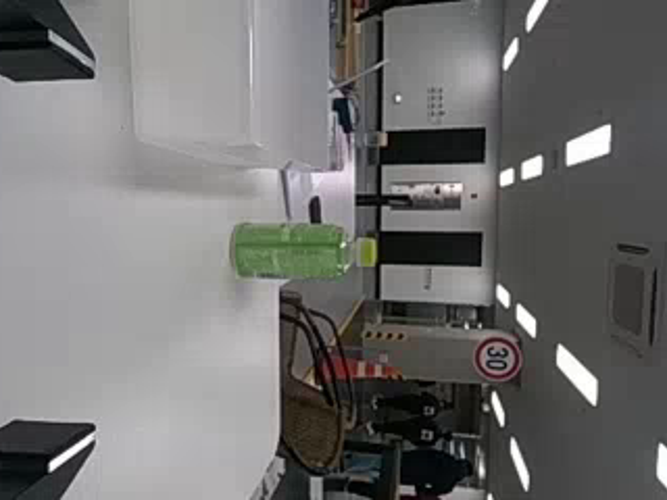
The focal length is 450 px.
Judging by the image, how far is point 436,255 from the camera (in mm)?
7344

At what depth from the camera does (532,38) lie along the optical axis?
6244 mm

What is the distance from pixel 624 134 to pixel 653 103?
46.7 cm

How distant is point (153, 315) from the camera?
0.393 m

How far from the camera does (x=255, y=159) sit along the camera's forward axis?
41.4 centimetres

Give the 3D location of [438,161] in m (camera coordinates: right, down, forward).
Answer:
(1.616, -1.369, 7.044)

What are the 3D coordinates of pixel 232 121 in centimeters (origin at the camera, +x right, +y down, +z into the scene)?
(-7.5, -9.5, 33.3)

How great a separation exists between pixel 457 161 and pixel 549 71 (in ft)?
5.883

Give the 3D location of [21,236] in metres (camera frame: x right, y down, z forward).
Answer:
(-0.184, -0.008, 0.258)

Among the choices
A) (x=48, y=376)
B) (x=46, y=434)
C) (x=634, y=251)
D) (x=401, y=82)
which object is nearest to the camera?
(x=46, y=434)

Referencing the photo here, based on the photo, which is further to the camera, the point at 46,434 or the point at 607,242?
the point at 607,242

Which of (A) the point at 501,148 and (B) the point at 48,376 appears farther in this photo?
(A) the point at 501,148

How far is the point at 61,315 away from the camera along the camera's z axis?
289 millimetres

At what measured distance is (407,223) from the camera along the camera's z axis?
7.307m

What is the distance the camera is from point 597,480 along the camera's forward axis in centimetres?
429.4

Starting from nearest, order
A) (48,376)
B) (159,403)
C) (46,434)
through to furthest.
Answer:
(46,434), (48,376), (159,403)

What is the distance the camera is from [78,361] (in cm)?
30.5

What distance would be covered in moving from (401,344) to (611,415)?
9.810ft

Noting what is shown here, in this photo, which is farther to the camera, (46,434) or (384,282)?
(384,282)

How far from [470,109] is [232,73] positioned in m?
7.312

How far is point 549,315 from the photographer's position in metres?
5.644

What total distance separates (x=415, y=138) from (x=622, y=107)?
3301 millimetres

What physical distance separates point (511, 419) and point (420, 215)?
356.5 centimetres
